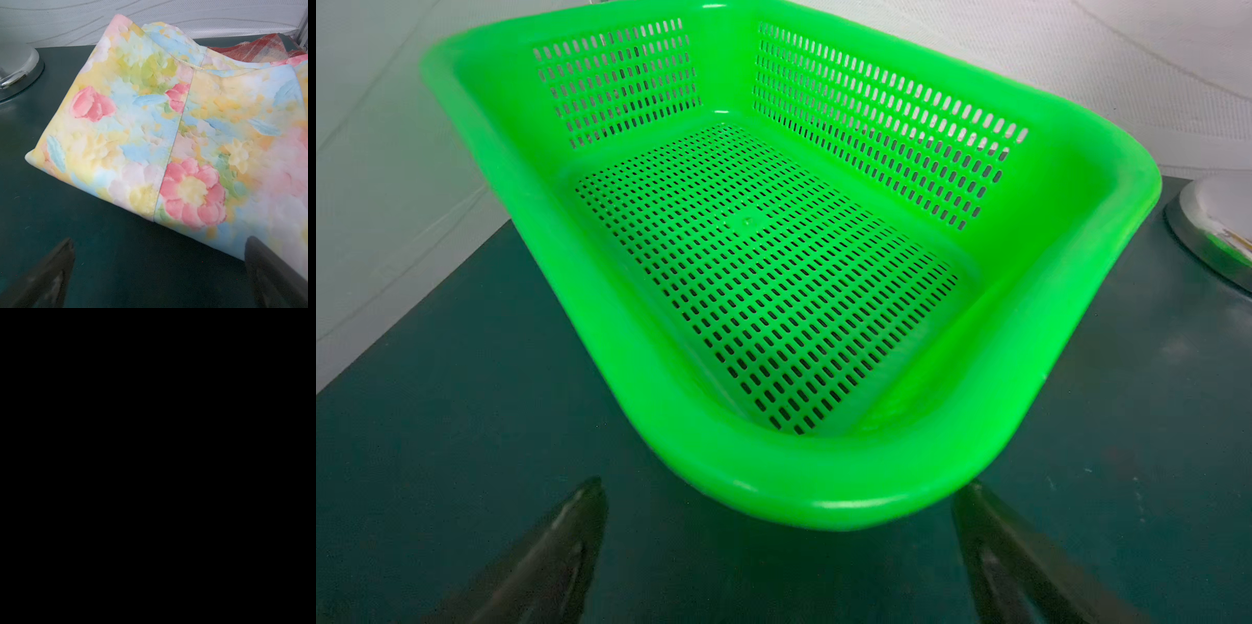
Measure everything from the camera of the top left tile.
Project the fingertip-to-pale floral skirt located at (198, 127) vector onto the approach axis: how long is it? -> 9.5cm
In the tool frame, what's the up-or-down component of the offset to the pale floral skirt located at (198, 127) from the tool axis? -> Up: 3.4cm
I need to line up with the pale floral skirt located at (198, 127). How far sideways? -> Right: 4.2cm
